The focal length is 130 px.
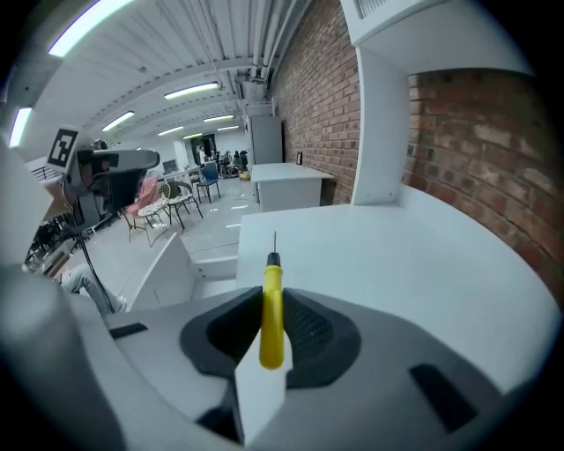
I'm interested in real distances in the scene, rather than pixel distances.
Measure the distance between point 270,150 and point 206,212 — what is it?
1.589m

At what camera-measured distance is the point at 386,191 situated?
41.2 centimetres

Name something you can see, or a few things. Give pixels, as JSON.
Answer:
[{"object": "screwdriver", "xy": [271, 303]}]

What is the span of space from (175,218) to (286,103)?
106.06 inches

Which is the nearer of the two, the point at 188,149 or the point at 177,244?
the point at 177,244

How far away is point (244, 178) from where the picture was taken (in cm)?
429.4

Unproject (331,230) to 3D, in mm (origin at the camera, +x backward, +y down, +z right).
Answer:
(-302, 14, 128)

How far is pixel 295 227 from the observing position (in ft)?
1.039

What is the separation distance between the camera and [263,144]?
2.031 metres

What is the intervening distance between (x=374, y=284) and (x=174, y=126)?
239.53 inches

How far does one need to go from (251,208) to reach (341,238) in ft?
7.043

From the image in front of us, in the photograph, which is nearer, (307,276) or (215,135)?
(307,276)

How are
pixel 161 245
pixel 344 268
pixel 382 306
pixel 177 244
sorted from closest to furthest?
pixel 382 306 < pixel 344 268 < pixel 177 244 < pixel 161 245

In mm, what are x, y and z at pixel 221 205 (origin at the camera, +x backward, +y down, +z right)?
(-2490, -368, -1095)

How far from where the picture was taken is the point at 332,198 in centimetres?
105.6

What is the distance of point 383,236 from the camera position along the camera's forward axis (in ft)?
0.888

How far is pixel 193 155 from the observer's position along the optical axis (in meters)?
3.936

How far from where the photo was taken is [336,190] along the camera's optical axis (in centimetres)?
98.8
